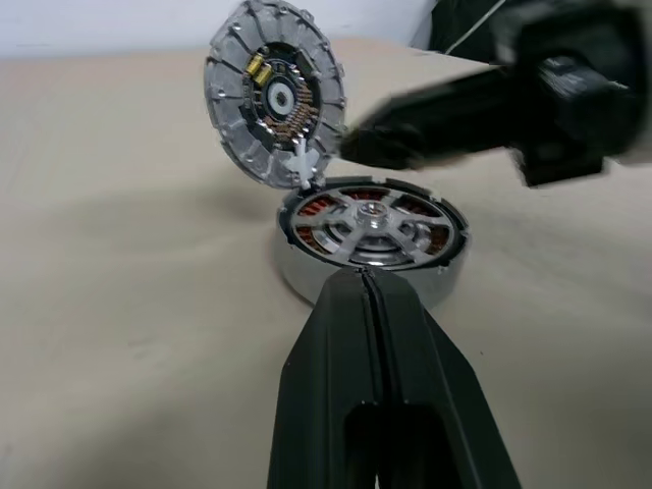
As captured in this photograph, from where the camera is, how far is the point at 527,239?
9.38 inches

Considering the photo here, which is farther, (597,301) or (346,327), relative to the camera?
(597,301)

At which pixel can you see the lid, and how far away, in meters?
(275,94), 0.208 meters

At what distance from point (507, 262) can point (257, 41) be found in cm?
17.3

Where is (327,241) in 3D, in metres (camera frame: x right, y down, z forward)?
(0.001, -0.002, 0.189)

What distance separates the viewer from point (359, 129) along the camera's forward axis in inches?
6.65

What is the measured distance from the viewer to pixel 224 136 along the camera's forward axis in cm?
18.2

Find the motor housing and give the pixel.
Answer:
(372,246)

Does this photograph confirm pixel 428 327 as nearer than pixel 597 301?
Yes

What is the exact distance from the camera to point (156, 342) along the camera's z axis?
161 millimetres

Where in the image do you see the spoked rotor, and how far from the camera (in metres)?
(368, 217), 0.202 metres

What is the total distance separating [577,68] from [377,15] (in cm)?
79.7

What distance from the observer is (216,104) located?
179 millimetres

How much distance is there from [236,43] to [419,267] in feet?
0.431

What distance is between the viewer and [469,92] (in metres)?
0.150

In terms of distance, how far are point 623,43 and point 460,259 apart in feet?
0.317

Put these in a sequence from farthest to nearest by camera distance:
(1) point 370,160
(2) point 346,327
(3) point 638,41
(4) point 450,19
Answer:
(4) point 450,19 > (1) point 370,160 > (3) point 638,41 > (2) point 346,327

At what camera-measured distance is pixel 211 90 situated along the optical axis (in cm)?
17.7

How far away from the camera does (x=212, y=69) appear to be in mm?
176

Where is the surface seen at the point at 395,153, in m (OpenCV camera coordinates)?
(0.029, -0.038, 0.164)
